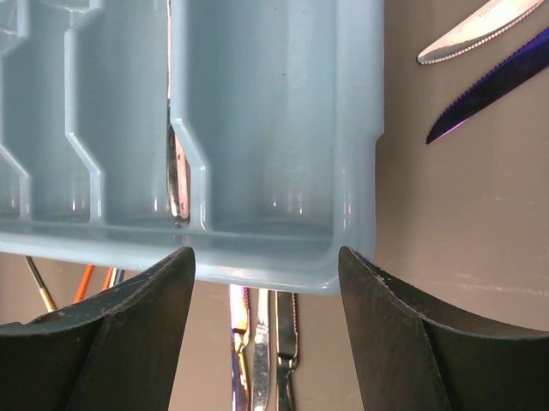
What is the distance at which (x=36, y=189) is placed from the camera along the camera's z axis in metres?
0.366

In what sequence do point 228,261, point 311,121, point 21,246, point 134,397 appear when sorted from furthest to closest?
point 21,246 → point 311,121 → point 228,261 → point 134,397

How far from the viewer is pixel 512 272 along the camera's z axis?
0.213 meters

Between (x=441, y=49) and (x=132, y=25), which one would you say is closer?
(x=441, y=49)

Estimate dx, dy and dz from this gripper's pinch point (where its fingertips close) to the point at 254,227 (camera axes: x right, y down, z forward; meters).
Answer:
(-0.012, -0.005, 0.114)

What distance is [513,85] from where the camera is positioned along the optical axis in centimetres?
21.0

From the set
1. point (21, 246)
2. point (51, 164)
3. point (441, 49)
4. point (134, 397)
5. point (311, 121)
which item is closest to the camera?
point (134, 397)

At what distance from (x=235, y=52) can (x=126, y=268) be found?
18.4cm

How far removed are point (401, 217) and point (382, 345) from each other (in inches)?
6.54

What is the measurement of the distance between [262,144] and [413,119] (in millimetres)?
118

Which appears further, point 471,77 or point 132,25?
point 132,25

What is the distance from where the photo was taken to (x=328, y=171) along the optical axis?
10.30 inches

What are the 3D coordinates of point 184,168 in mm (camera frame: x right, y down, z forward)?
(-84, -37, 313)

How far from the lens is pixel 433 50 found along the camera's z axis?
0.229 meters

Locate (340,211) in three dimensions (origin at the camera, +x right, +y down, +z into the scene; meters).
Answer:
(0.033, 0.001, 0.167)

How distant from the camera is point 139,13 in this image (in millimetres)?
323

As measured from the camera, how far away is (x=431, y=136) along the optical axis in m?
0.232

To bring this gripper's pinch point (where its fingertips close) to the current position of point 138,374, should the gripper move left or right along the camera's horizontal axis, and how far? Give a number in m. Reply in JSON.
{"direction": "left", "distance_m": 0.031}

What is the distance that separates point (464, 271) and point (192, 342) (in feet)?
0.823

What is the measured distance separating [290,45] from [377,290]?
23.5 cm

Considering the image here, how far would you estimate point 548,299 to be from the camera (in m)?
0.205

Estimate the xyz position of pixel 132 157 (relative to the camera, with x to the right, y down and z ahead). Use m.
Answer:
(-0.137, -0.049, 0.324)

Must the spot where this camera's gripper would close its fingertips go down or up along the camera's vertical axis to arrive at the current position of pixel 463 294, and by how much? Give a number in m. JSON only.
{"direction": "down", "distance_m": 0.038}

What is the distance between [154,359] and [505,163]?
0.751 feet

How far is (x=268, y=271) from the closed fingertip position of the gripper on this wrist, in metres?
0.042

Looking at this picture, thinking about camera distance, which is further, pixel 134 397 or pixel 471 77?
pixel 471 77

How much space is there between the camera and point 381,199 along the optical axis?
24.8cm
